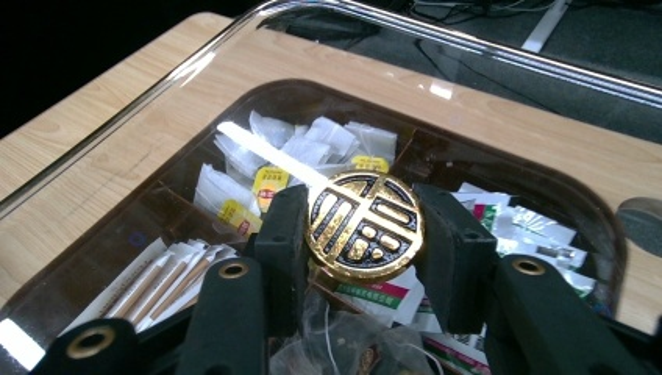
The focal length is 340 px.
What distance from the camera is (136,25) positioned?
1.171 m

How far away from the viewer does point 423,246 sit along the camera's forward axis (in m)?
0.088

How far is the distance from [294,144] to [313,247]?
0.164 meters

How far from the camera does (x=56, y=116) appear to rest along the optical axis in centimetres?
36.4

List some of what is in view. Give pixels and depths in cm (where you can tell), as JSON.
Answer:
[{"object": "round gold-and-black knob", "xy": [367, 227], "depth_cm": 9.0}, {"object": "clear lid", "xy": [501, 102]}]

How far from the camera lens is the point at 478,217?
0.667 feet

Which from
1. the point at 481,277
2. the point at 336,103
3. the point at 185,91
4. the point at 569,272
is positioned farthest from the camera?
the point at 185,91

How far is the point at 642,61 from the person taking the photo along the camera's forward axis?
4.288ft

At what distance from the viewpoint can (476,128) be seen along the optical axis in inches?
12.00

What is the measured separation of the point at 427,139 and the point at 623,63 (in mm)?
1588

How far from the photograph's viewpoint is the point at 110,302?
0.193m

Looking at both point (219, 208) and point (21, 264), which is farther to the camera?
point (21, 264)

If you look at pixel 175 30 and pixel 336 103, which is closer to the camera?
pixel 336 103

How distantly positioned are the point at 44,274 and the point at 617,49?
73.39 inches

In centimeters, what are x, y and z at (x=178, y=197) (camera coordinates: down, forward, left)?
(0.7, 21.9, 9.8)

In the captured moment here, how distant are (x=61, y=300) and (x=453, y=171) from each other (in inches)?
9.83

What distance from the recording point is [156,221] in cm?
22.5

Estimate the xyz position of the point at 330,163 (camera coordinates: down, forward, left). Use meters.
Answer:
(-0.016, 0.227, 0.000)
